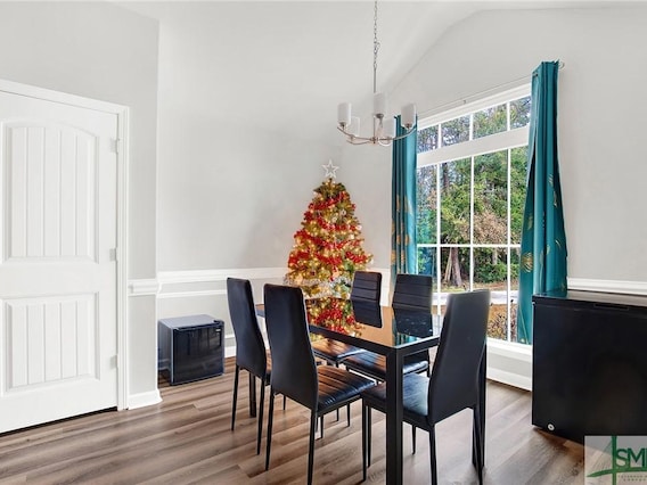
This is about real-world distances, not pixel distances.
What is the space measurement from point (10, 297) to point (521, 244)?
147 inches

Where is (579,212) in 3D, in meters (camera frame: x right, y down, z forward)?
(1.98, -0.23, 2.84)

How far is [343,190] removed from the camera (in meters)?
4.70

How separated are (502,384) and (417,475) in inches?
65.1

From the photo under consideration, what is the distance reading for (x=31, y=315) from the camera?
2.58 m

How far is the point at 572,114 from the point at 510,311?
1.75m

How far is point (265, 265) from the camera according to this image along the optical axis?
4.65 meters

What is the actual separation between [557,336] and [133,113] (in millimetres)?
3385

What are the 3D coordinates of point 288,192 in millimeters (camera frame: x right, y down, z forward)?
(-436, -630, 4805)

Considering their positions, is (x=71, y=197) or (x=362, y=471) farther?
(x=71, y=197)

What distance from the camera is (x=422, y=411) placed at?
1.74 meters

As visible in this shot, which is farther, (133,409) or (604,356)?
(133,409)

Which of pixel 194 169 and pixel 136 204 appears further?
pixel 194 169

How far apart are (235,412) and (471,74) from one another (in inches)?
142

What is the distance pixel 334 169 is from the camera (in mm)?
4998

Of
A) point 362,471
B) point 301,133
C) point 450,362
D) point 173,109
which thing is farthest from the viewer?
point 301,133

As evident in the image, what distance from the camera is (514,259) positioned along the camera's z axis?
3402 mm

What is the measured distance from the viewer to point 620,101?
263 centimetres

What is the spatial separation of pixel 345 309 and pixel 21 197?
2285mm

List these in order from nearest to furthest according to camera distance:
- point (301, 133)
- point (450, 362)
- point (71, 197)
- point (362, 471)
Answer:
1. point (450, 362)
2. point (362, 471)
3. point (71, 197)
4. point (301, 133)

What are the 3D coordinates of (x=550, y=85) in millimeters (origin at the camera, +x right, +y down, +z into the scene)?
(1792, -1234, 2902)

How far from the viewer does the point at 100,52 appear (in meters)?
2.79

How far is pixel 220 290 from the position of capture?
14.0 feet
